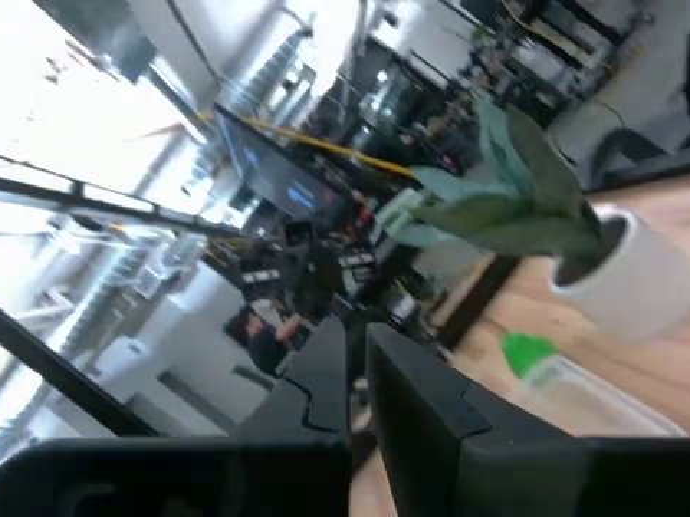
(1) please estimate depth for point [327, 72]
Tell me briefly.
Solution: Roughly 4.67 m.
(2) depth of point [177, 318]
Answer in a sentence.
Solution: It's 4.66 m away.
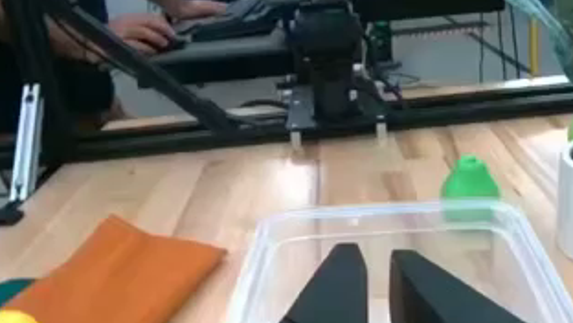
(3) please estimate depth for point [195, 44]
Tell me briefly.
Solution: Roughly 1.15 m.
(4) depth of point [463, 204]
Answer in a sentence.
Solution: It's 0.39 m away.
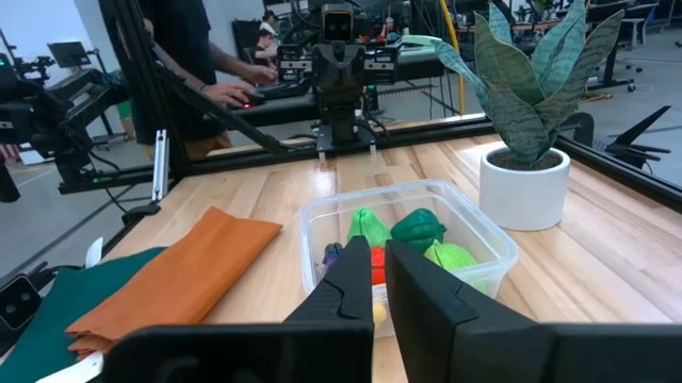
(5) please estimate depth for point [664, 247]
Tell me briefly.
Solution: Roughly 0.34 m.
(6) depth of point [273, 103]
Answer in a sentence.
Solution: It's 1.09 m away.
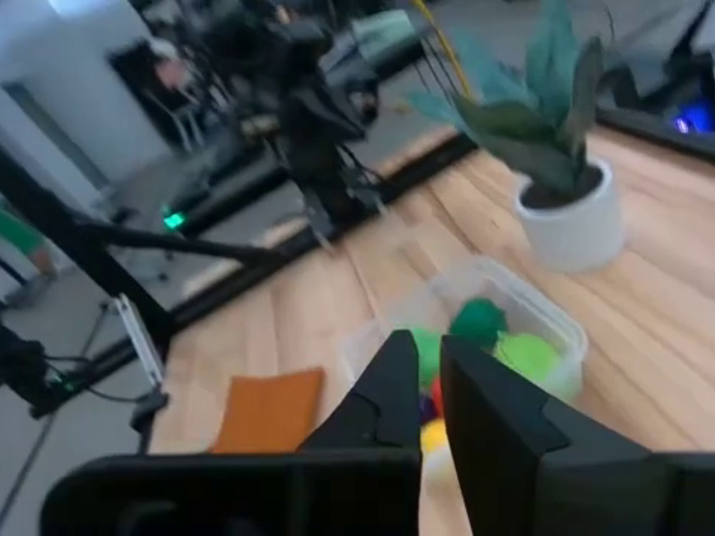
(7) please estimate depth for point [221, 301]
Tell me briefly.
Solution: Roughly 0.82 m.
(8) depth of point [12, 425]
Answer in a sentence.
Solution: It's 2.75 m away.
